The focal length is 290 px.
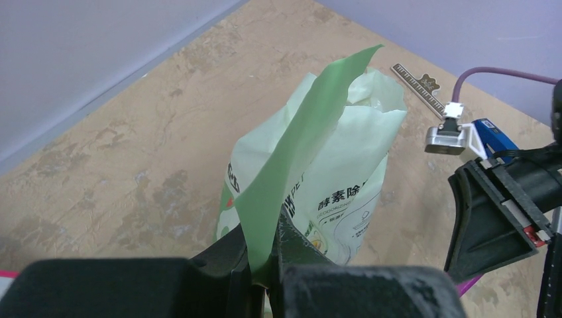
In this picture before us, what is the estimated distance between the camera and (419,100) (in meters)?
0.552

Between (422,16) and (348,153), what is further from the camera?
(422,16)

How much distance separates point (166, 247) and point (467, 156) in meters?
0.384

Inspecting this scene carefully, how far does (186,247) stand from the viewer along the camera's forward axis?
0.369 m

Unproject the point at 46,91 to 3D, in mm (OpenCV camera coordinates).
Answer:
(-345, -102, 407)

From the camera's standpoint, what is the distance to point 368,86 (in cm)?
23.5

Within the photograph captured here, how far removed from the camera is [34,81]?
388 millimetres

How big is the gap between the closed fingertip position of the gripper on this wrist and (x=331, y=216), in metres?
0.092

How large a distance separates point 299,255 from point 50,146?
48.0 cm

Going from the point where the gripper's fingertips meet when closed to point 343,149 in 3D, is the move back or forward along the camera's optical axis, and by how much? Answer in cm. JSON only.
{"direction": "forward", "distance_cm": 5.5}

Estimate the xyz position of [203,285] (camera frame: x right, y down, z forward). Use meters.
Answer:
(-0.012, 0.018, 0.042)

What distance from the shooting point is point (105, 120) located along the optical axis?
442mm

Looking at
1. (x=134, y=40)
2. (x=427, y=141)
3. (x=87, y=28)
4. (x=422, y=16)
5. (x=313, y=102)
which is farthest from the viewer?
(x=422, y=16)

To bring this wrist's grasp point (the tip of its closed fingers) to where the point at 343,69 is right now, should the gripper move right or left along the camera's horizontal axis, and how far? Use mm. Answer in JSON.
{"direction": "right", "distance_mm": 34}

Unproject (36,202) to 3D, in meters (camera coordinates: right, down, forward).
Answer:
(-0.327, 0.054, 0.371)

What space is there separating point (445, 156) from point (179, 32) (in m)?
0.540

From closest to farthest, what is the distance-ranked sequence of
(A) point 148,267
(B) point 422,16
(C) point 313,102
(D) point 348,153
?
(A) point 148,267, (C) point 313,102, (D) point 348,153, (B) point 422,16

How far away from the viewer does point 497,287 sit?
0.397m

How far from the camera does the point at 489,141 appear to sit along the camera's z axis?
0.484 m

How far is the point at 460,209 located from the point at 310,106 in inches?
10.86

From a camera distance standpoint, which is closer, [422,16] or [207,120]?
[207,120]

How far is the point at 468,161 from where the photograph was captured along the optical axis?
29.9 centimetres

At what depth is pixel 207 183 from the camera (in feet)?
1.361

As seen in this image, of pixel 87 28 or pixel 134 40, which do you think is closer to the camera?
pixel 87 28

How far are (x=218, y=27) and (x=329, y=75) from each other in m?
0.535

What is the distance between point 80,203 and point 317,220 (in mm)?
341

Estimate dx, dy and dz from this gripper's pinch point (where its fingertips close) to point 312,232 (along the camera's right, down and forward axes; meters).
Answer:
(0.028, 0.028, 0.062)
